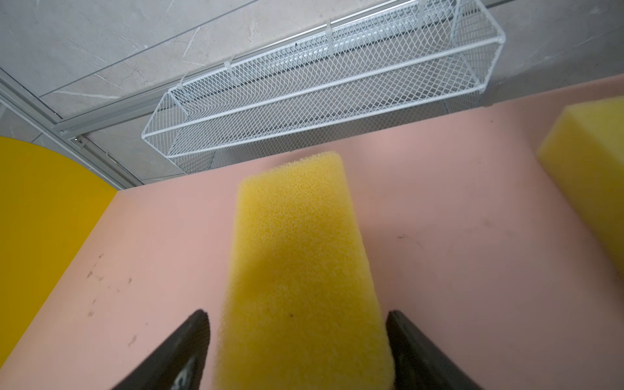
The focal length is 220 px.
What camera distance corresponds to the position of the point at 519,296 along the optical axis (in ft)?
0.302

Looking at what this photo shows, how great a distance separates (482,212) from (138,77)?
51.9 centimetres

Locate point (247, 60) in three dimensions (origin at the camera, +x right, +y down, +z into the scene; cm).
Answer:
(-7.9, -18.5, 32.2)

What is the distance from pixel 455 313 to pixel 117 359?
0.617 feet

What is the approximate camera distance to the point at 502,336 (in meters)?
0.087

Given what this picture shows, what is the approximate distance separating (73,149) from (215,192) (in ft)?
1.717

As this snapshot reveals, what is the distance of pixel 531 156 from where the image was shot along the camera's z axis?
0.124 metres

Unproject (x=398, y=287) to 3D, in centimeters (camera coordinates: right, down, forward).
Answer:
(4.9, 4.2, 10.8)

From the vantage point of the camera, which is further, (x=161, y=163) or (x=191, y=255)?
(x=161, y=163)

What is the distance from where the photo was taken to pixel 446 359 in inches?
2.60

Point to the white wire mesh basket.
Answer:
[304, 84]

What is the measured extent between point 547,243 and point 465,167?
51mm

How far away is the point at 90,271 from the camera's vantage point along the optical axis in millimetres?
185

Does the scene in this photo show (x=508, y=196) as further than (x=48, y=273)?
No

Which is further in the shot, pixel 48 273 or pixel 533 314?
pixel 48 273

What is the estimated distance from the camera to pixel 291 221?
0.361ft

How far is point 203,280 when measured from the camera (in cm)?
14.5

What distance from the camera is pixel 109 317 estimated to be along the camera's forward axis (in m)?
0.152
